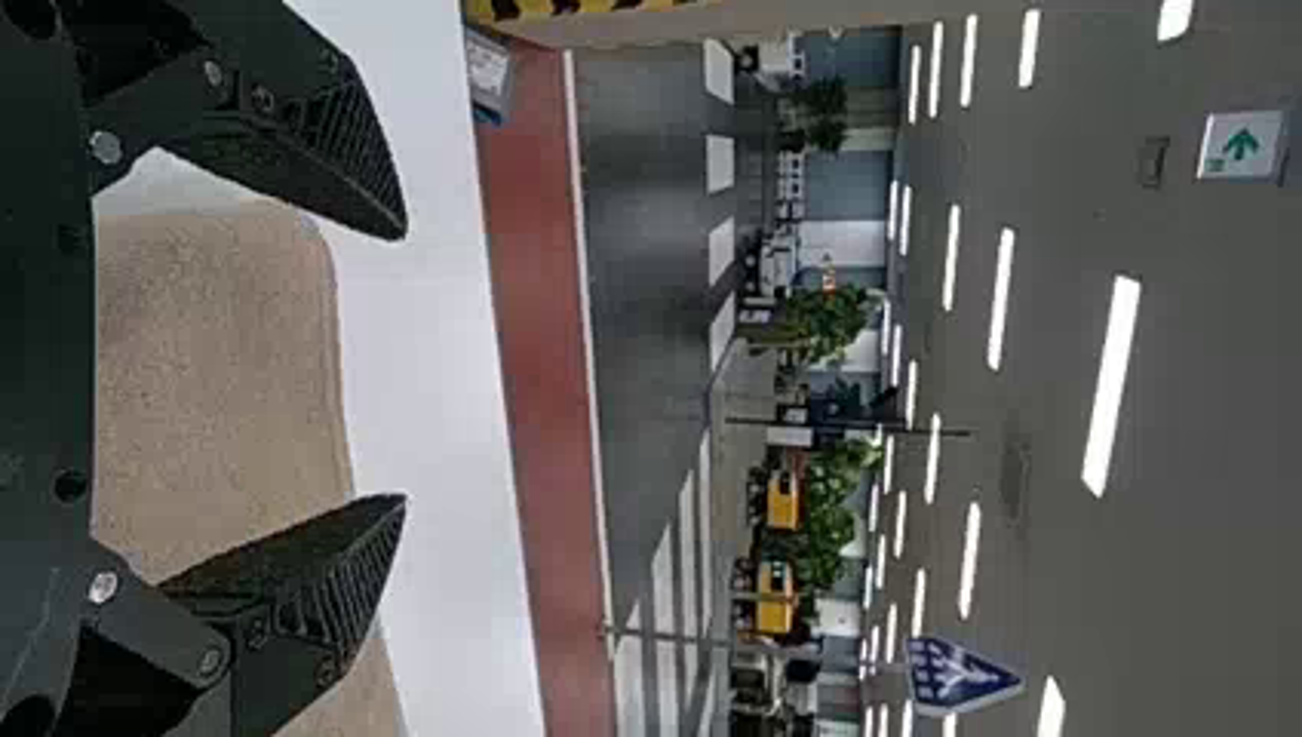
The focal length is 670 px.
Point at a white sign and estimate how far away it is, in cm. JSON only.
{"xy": [1245, 133], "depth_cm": 236.5}
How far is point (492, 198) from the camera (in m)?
2.279
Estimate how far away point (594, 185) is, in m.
3.291
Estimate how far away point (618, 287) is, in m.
3.768
